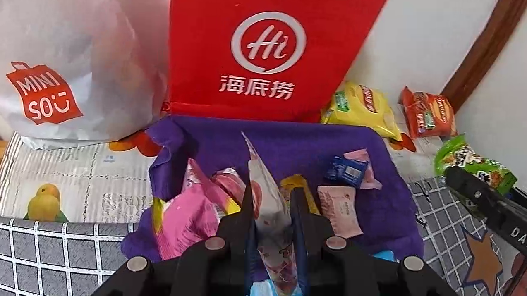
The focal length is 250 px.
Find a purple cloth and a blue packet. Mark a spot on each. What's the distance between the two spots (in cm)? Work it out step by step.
Purple cloth: at (278, 145), depth: about 37.8 cm
Blue packet: at (346, 170), depth: about 35.5 cm
Offset across the image: about 10.5 cm
Depth offset = 37.8 - 35.5 = 2.3 cm
Straight-line distance = sqrt(offset across the image^2 + depth offset^2) = sqrt(10.5^2 + 2.3^2) = 10.7 cm
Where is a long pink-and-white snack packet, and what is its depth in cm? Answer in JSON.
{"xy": [269, 215], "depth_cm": 9.7}
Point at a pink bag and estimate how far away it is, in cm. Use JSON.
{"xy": [187, 215], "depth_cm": 19.3}
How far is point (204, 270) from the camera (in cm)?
6.0
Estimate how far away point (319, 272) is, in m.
0.07
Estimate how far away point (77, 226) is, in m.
0.21
